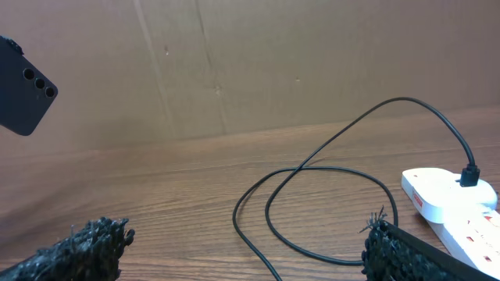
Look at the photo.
Q: Would pushing the phone at column 28, row 90 to the left, as seen from the camera, move it toward the white power strip at column 455, row 207?
[1] no
[2] yes
A: [1] no
Q: If this photo were rotated 90 degrees counterclockwise, would the phone at column 28, row 90 end up below or above the white power strip at column 455, row 207?
[1] below
[2] above
A: [1] below
